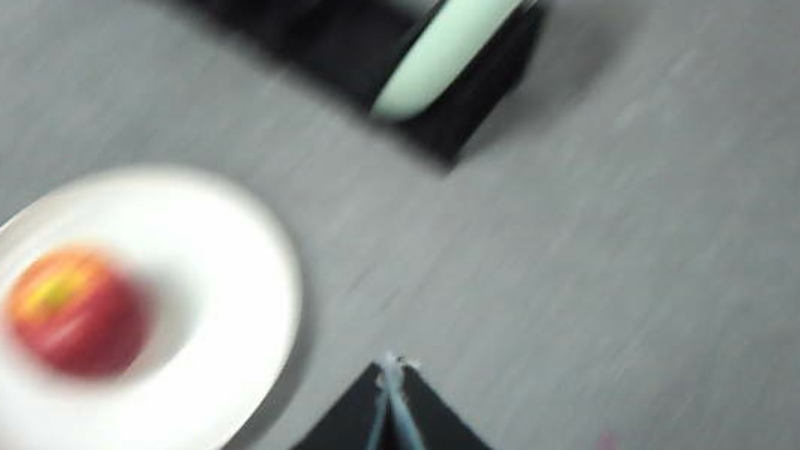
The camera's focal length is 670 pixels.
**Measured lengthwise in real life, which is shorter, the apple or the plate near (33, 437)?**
the apple

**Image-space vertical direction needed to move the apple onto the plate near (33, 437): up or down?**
down

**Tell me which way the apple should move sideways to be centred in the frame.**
right

